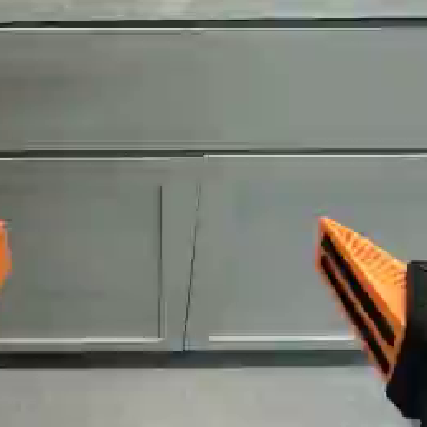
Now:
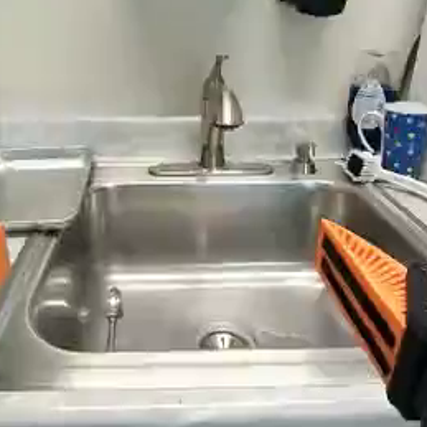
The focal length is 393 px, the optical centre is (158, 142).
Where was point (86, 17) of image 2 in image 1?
out of view
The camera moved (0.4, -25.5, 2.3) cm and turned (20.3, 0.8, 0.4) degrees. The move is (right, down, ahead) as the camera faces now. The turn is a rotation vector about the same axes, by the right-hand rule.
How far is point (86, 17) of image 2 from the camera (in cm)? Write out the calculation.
In image 1: out of view, so can't triangulate
Depth ≈ 81.9 cm
